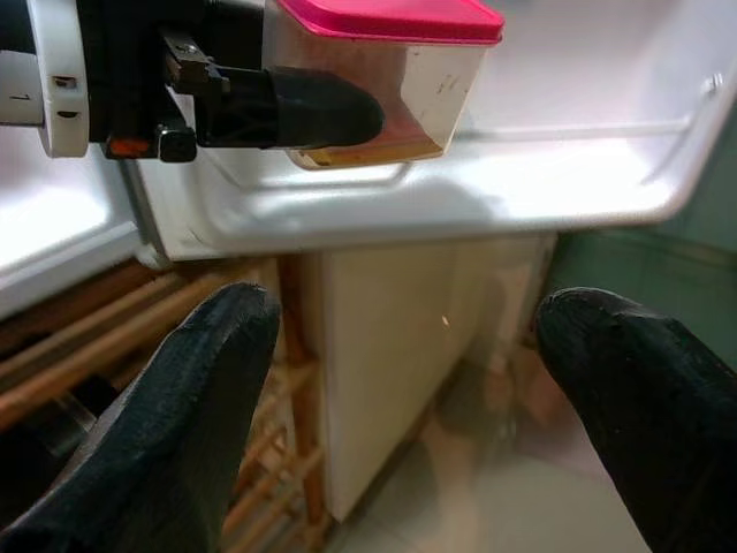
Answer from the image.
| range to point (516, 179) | 27.4 centimeters. |
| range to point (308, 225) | 25.8 centimeters. |
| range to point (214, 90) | 13.8 centimeters. |
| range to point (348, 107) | 17.3 centimeters. |
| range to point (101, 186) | 33.4 centimeters. |
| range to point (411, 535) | 82.5 centimeters. |
